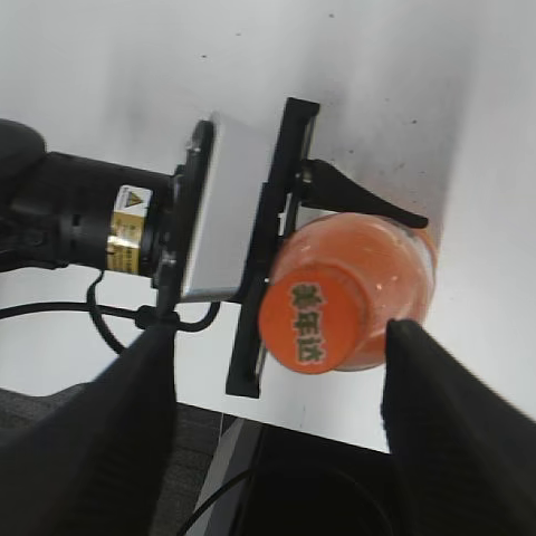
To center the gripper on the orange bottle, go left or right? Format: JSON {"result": "right"}
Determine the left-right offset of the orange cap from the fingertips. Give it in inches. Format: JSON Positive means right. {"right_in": 0.4}
